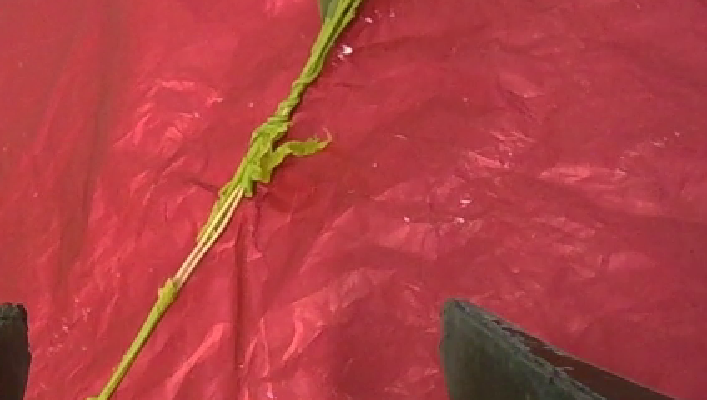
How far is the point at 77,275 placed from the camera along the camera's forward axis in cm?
36.7

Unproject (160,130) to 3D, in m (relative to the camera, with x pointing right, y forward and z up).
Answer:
(-0.100, 0.365, 0.036)

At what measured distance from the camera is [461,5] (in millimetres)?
330

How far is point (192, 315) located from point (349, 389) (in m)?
0.086

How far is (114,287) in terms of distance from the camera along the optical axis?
0.354m

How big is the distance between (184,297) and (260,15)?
0.149 meters

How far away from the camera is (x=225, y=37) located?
0.373m

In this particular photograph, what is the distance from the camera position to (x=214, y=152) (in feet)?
1.155

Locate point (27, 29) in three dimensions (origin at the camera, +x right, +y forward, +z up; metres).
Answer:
(-0.203, 0.426, 0.107)

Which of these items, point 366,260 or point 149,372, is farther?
point 149,372

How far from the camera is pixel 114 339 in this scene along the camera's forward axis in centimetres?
34.5

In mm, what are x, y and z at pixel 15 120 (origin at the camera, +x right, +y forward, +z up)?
(-207, 418, 49)

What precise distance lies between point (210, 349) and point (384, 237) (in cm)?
9.4

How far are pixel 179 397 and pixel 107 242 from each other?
0.095 meters

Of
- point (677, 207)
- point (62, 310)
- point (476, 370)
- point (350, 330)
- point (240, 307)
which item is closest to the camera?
point (476, 370)

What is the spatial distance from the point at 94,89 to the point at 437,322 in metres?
0.234

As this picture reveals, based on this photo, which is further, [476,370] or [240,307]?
[240,307]

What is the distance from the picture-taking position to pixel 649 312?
0.849 feet

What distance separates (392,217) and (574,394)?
0.211m

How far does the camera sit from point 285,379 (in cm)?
30.1

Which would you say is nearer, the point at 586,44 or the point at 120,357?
the point at 586,44

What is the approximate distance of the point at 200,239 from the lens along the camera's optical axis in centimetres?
33.2

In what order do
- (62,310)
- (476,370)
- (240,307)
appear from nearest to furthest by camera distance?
1. (476,370)
2. (240,307)
3. (62,310)
